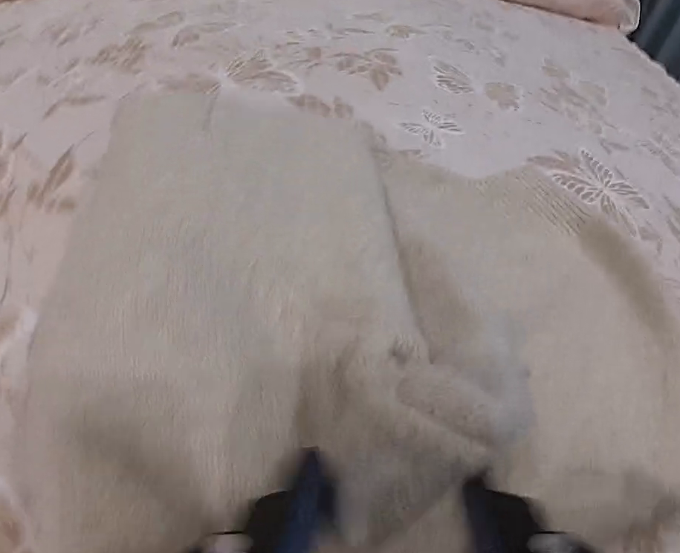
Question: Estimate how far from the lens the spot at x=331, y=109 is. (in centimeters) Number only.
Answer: 40.4

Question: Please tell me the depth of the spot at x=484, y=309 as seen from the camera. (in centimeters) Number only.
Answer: 22.6

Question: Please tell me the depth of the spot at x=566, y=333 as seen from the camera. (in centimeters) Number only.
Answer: 22.2

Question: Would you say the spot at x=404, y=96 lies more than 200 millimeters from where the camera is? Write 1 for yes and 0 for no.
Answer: 1

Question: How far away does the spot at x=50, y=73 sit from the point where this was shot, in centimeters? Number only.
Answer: 42.1

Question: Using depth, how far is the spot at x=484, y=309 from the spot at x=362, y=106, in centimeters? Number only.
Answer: 26.6

